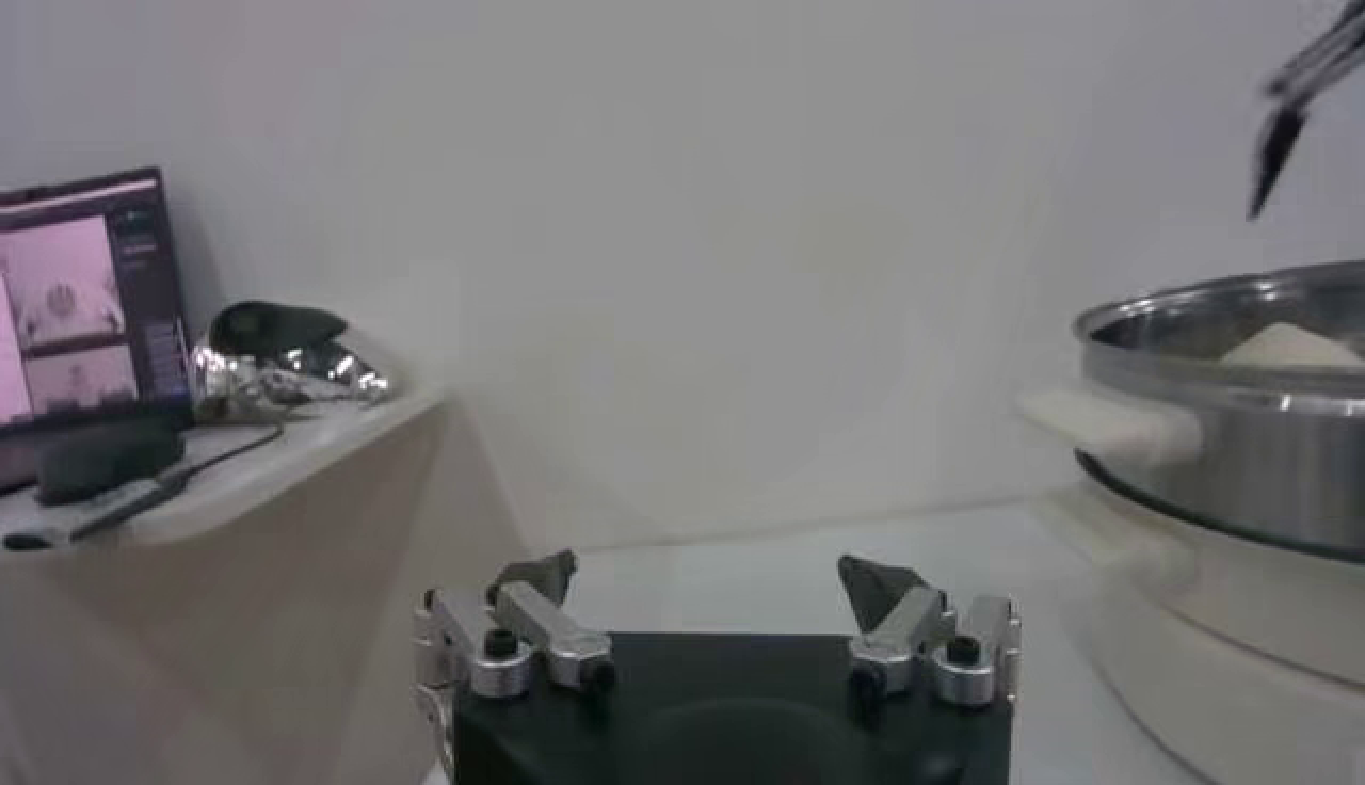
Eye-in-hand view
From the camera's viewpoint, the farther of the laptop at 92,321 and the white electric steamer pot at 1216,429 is the laptop.
